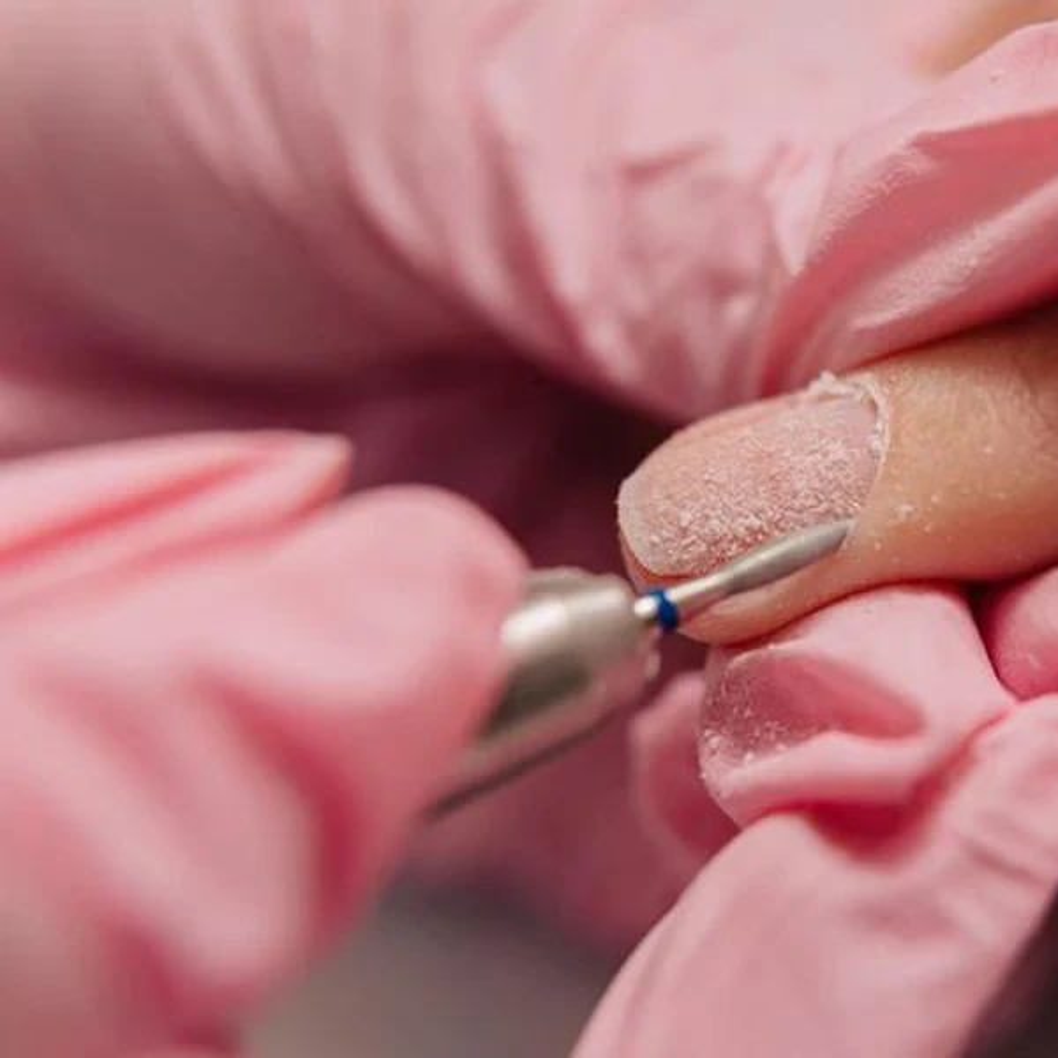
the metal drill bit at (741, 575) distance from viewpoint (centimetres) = 12.8
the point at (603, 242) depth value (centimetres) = 16.4
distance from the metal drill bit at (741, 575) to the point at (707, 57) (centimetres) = 5.2
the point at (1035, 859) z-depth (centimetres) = 12.5
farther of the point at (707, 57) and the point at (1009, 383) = point at (707, 57)
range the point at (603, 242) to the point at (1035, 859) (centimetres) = 5.6
